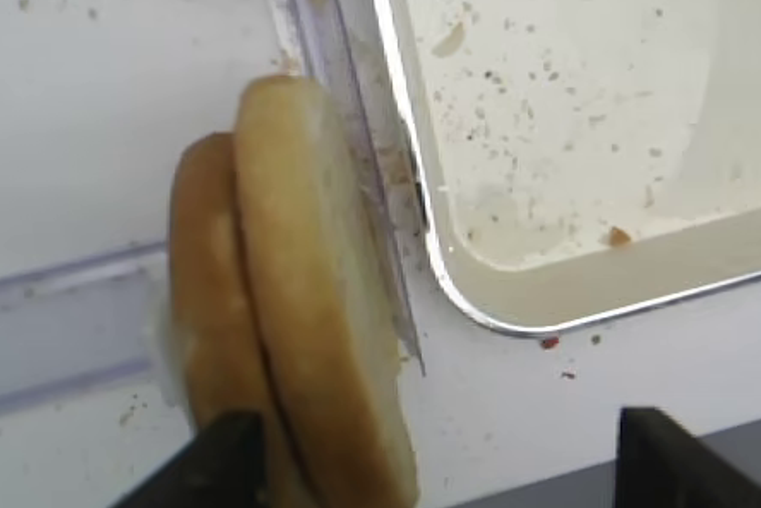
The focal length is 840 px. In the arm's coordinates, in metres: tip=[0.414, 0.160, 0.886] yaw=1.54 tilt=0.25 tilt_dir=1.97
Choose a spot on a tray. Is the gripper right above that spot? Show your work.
Tray: pixel (660, 93)
Where the gripper would land: (385, 351)
Gap right in the picture ≈ 0.087 m
Gap up in the picture ≈ 0.046 m
Picture right, in the arm's axes = (cos(yaw), sin(yaw)) = (cos(1.54), sin(1.54)) = (0.031, 1.000)
Picture up, in the arm's axes = (-sin(yaw), cos(yaw)) = (-1.000, 0.031)
Move = gap right × picture right + gap up × picture up = 0.087 × (0.031, 1.000) + 0.046 × (-1.000, 0.031) = (-0.043, 0.088) m
Target = tip + move = (0.414, 0.160) + (-0.043, 0.088) = (0.371, 0.248) m
Length of the move = √((-0.043)² + 0.088²) = 0.098 m
Lined up (within 0.02 m)? 0.098 ≥ 0.02, so no
